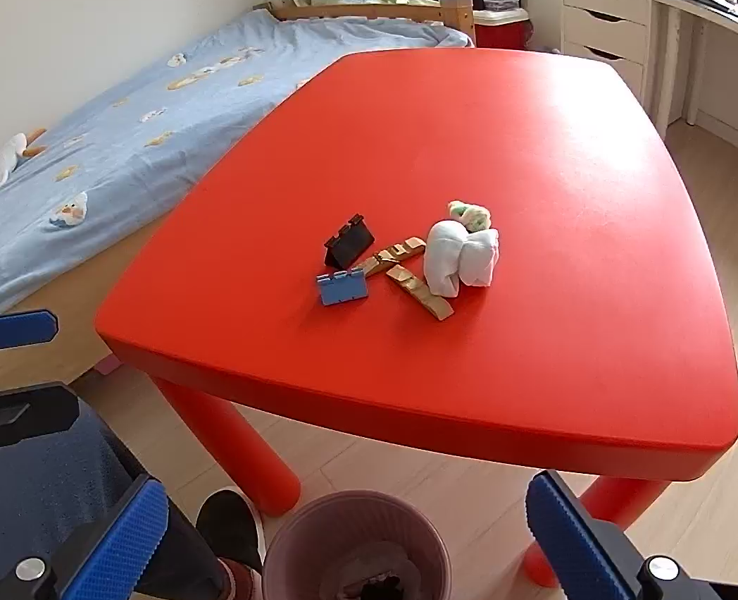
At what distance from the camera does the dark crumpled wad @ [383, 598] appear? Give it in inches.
The depth is 20.0in.

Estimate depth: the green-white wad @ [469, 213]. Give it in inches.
12.4in or so.

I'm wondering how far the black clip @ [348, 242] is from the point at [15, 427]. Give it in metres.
Close to 0.253m.

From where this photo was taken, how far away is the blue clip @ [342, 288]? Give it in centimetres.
Roughly 29.2cm.

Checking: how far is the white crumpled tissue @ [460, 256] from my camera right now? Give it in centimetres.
26.9cm from the camera.

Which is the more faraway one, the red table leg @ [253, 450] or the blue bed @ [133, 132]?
The blue bed lies farther out.

